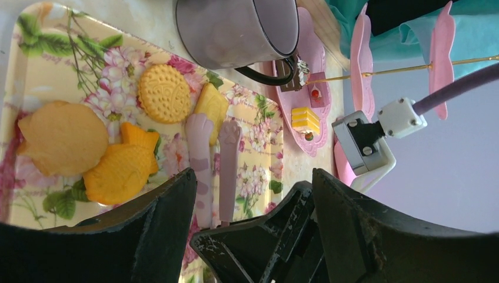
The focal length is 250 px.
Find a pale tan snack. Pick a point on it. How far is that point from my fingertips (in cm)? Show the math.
Where the fingertips would meet: at (253, 174), depth ≈ 14.9 cm
Pale tan snack: at (65, 131), depth ≈ 13.8 cm
Forward = object depth − fingertip depth = 13.8 − 14.9 = -1.1 cm
Right of the fingertips ≈ -10.4 cm
Down from the fingertips ≈ -2.5 cm
Distance = √(forward² + right² + down²) = √((-1.1)² + (-10.4)² + (-2.5)²) = 10.8 cm
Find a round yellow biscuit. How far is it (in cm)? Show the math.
Position in the image: (163, 86)
Edge pixels: (162, 65), (166, 122)
Size in pixels = √((166 − 162)² + (122 − 65)²) = 57 px
Actual size ≈ 4.6 cm
Depth = focal length × actual size / size in pixels = 250 × 4.6 / 57 = 20.2 cm
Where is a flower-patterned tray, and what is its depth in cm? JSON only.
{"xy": [78, 62], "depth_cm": 16.1}
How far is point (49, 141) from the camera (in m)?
0.13
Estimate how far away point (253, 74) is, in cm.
28.3
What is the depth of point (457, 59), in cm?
39.4
